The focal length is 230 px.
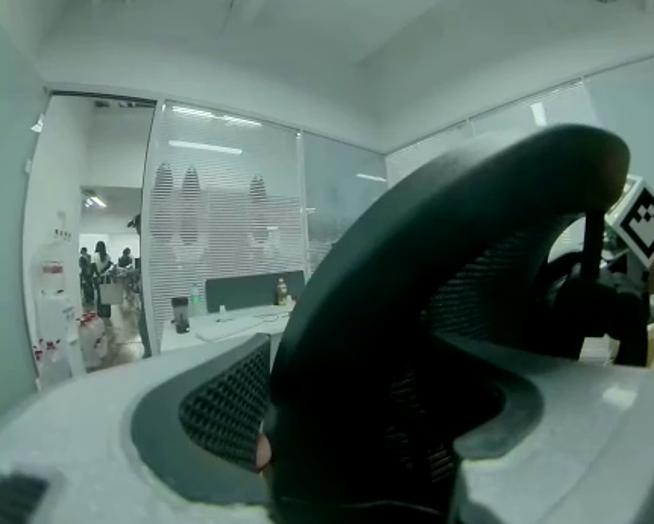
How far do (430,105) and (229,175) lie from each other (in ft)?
7.281

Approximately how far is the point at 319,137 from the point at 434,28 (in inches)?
78.32

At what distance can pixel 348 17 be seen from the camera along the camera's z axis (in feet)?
5.587

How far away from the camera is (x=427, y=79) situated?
1960 mm

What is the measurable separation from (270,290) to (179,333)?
79.1 centimetres

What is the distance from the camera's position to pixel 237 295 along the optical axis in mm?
1724

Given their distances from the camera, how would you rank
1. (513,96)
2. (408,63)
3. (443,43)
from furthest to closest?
(408,63) → (443,43) → (513,96)

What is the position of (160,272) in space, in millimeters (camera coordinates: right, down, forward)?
(-1158, 103, 1443)

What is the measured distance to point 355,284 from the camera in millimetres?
72

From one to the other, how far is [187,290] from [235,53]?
211.8 cm

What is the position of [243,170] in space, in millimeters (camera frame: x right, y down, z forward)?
(-700, -733, 1752)

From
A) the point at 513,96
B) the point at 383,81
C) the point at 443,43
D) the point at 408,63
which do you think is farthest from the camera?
the point at 383,81

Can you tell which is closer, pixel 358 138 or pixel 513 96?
pixel 513 96

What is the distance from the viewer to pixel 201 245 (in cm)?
160.3

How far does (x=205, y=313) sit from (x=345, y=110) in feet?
8.269

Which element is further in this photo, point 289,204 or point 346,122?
point 346,122

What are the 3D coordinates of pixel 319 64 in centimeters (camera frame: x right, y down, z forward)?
(-13.6, -227.8, 209.3)

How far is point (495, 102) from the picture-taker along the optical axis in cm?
151.5

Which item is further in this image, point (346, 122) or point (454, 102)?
point (346, 122)

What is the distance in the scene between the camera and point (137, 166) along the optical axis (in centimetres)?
132.3

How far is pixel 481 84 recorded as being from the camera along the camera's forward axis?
5.092ft

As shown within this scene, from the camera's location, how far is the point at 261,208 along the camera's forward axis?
1852 millimetres

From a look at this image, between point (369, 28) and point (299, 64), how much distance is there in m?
1.023
